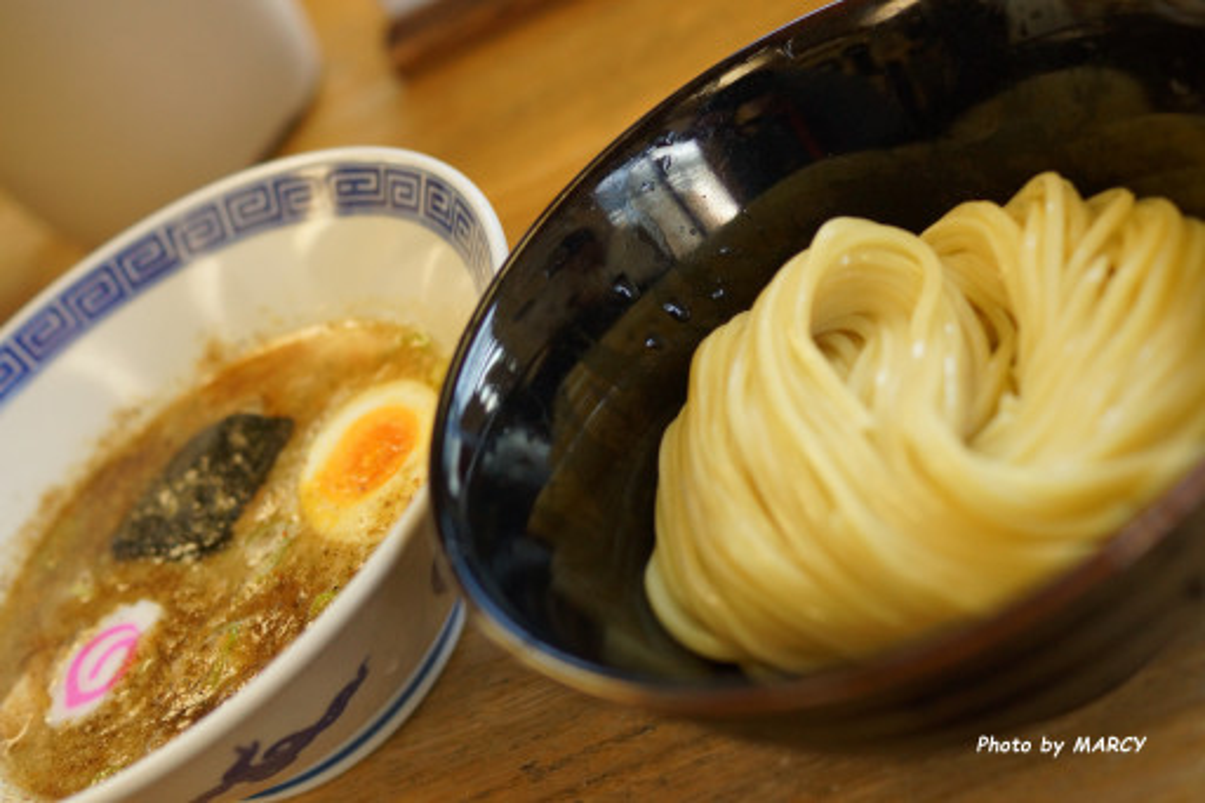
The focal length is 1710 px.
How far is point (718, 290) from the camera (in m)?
0.364
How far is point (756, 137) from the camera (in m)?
0.359
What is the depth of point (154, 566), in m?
0.434
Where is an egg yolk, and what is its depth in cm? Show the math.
Pixel: (368, 453)
Opposite edges: (323, 495), (413, 413)
Apparent size = √((413 − 323)² + (495 − 413)²) = 122 px
Actual size ≈ 3.1 cm
Distance = focal length × actual size ÷ apparent size = 1710 × 3.1 ÷ 122 = 43.5 cm
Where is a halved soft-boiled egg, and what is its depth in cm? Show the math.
Pixel: (368, 460)
Opposite edges: (321, 533), (420, 382)
Apparent size = √((420 − 321)² + (533 − 382)²) = 181 px
Actual size ≈ 4.6 cm
Distance = focal length × actual size ÷ apparent size = 1710 × 4.6 ÷ 181 = 43.5 cm
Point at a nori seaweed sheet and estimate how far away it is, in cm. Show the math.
Pixel: (203, 490)
Opposite edges: (118, 559), (283, 417)
Apparent size = √((283 − 118)² + (559 − 417)²) = 218 px
Actual size ≈ 5.7 cm
Distance = focal length × actual size ÷ apparent size = 1710 × 5.7 ÷ 218 = 44.7 cm
